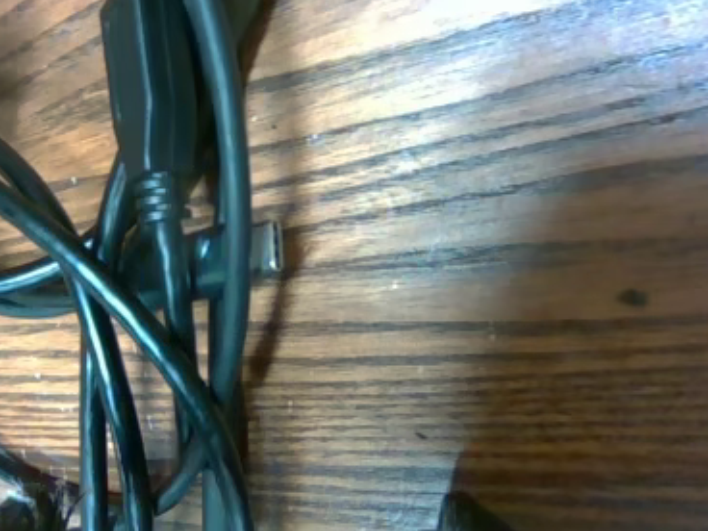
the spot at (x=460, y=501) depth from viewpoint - 9.0 cm
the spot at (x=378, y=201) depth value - 9.8 cm
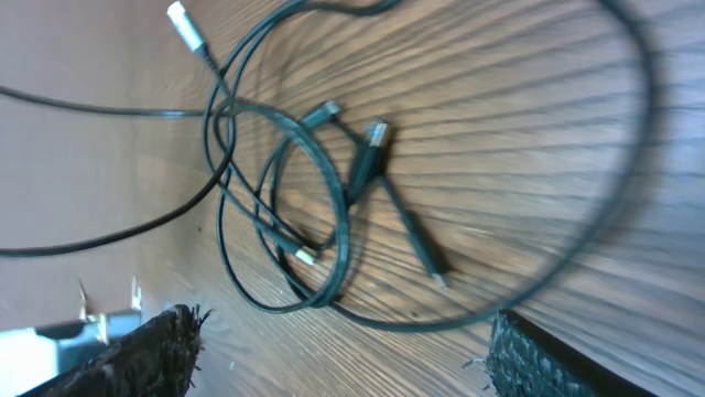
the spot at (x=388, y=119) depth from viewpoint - 18.4 cm
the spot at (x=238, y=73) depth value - 31.6 cm
